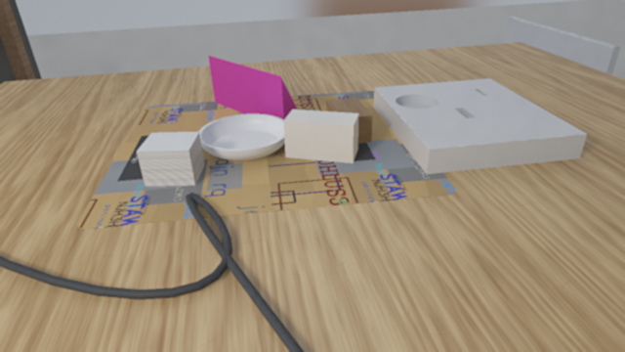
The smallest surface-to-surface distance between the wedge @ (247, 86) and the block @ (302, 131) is 4 centimeters.
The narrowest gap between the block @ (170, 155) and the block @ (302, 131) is 8 centimeters.
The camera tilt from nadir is 61 degrees.
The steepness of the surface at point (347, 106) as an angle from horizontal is 0 degrees.
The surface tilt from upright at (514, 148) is 0 degrees.
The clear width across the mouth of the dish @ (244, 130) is 9 centimeters.
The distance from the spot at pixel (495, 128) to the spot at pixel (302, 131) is 19 centimeters.
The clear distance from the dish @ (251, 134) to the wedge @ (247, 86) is 1 centimeter.
